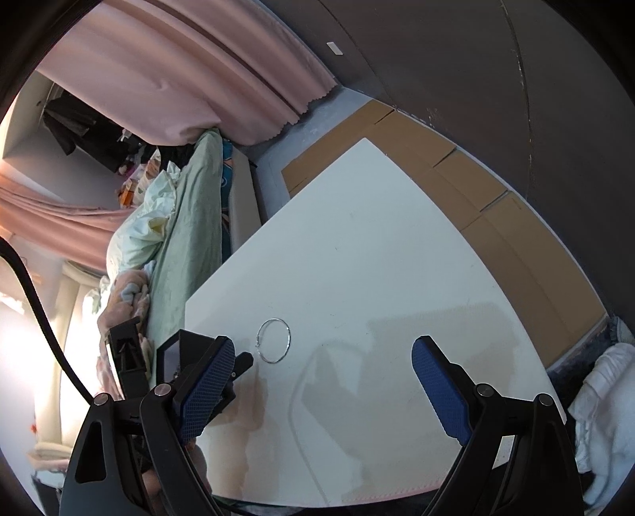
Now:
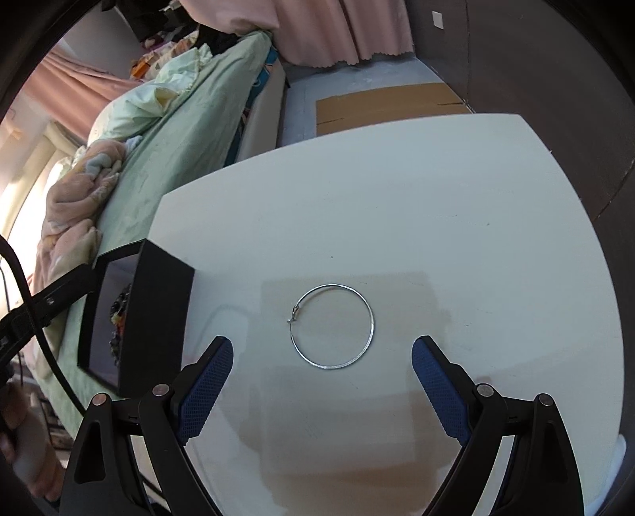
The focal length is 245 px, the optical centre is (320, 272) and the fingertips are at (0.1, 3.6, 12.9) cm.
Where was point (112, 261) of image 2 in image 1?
[165, 351]
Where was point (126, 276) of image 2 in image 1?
[177, 359]
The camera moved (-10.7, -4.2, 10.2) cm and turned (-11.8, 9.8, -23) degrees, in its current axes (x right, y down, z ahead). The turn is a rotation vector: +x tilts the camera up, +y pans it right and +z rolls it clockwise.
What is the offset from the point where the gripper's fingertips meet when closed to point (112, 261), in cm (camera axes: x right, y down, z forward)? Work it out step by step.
In image 1: (165, 351)
Lens distortion: too large to triangulate
Depth by eye ≈ 17.5 cm
Right of the camera ≈ -20.4 cm
Down from the camera ≈ -1.1 cm
Offset = (right, down, depth) − fingertips = (-20.4, -1.1, 17.5) − (0.1, 3.6, 12.9) = (-20.5, -4.7, 4.6) cm
Would the fingertips close on that exact spot? no
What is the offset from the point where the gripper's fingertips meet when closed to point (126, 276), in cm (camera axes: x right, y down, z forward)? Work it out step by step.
In image 1: (177, 359)
Lens distortion: too large to triangulate
Depth by eye ≈ 20.0 cm
Right of the camera ≈ -20.6 cm
Down from the camera ≈ 0.4 cm
Offset = (right, down, depth) − fingertips = (-20.6, 0.4, 20.0) − (0.1, 3.6, 12.9) = (-20.7, -3.2, 7.1) cm
Would the fingertips close on that exact spot? no
